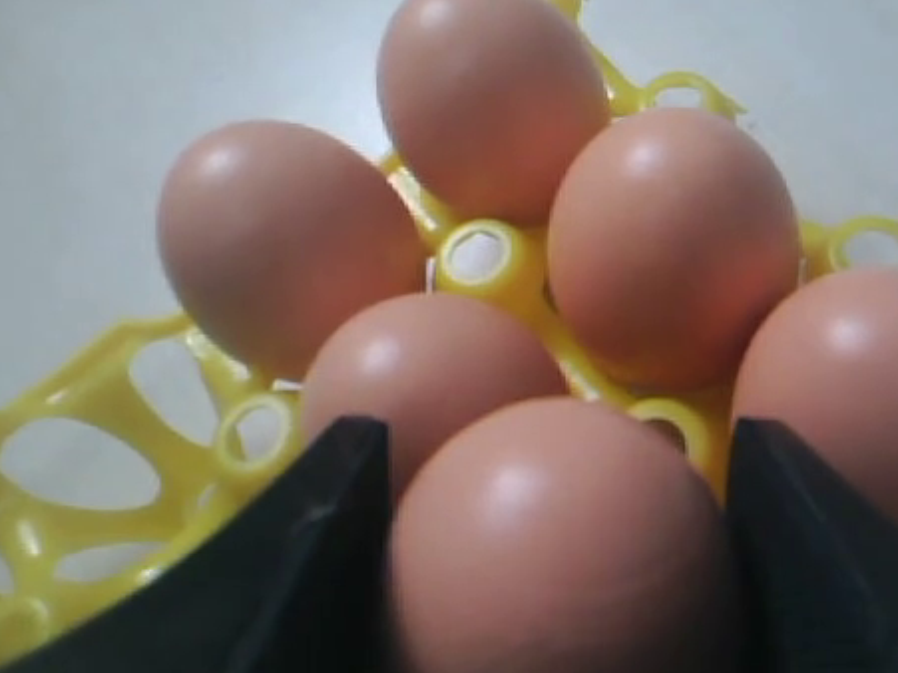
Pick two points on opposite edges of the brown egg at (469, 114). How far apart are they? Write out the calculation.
Physical span ≈ 4.0 cm
Opposite edges: (424, 184), (545, 1)
Apparent span = √((545 - 424)² + (184 - 1)²) = 219 px
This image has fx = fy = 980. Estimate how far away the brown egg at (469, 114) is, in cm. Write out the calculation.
Depth = focal length · physical span / apparent span = 980 · 4.0 / 219 = 17.9 cm
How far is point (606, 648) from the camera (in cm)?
8.8
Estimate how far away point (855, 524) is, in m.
0.091
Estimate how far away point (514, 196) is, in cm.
17.9
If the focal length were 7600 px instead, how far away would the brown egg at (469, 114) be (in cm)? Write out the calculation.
Depth = focal length · physical span / apparent span = 7600 · 4.0 / 219 = 138.8 cm
